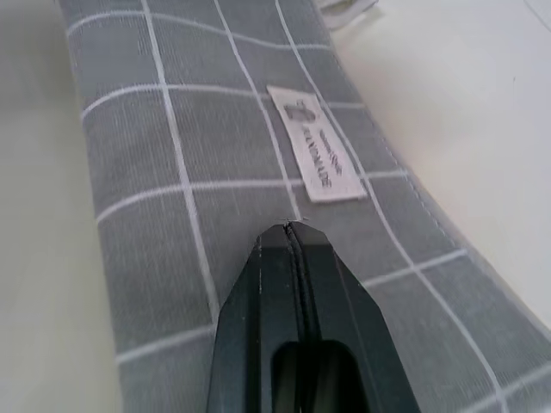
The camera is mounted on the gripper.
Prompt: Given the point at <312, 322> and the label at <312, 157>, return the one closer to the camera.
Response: The point at <312, 322>

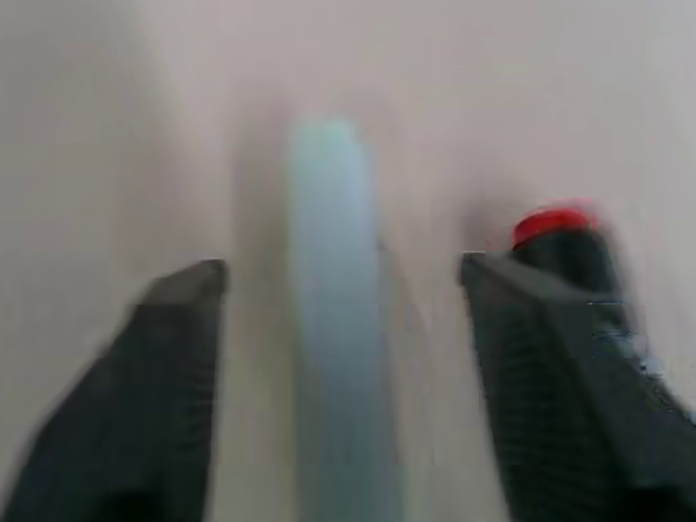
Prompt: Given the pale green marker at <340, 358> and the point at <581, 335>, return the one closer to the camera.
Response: The point at <581, 335>

